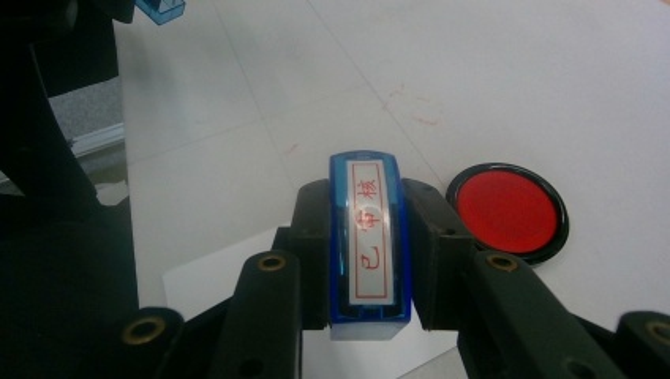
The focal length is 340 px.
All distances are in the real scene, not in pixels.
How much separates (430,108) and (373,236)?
207 millimetres

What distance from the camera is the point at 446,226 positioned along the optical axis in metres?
0.077

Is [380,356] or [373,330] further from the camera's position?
[380,356]

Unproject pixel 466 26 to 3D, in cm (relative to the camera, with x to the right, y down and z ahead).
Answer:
(12.5, -15.4, 32.3)

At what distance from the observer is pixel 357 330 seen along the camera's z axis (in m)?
0.089

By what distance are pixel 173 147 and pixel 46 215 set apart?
20.1cm

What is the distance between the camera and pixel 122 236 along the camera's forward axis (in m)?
0.299

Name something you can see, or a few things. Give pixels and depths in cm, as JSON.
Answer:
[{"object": "blue stamp", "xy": [367, 243], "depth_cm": 8.6}]

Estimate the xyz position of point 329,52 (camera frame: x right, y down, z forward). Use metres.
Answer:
(-0.005, -0.124, 0.313)

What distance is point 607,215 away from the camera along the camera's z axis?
209 millimetres

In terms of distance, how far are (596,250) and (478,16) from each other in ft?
0.796

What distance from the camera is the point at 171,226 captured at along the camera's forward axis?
0.734ft

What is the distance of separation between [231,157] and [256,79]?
3.36 inches

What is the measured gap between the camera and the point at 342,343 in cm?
17.8

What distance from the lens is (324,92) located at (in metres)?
0.285

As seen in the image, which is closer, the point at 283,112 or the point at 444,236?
the point at 444,236

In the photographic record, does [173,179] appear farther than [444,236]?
Yes

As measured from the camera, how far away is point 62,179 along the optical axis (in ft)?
1.283
